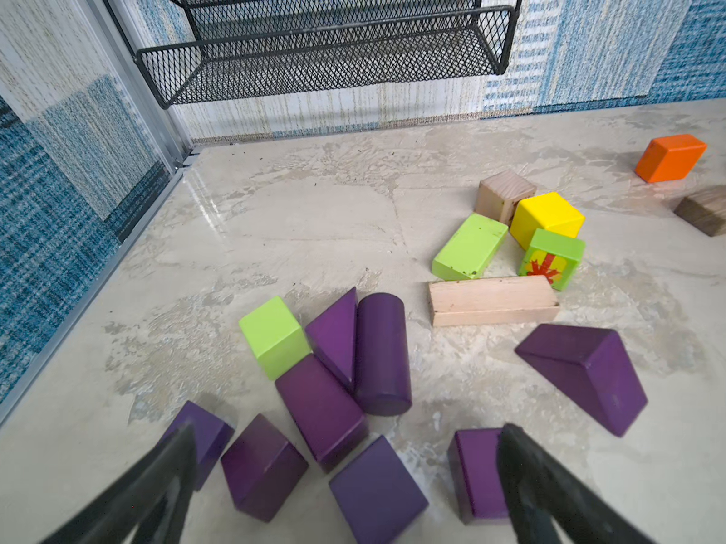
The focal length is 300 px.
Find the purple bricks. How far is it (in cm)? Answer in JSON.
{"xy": [328, 410], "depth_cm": 15.5}
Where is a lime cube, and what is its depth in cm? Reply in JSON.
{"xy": [273, 336], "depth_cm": 17.6}
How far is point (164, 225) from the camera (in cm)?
31.1
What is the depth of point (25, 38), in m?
0.283
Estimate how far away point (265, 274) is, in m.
0.250
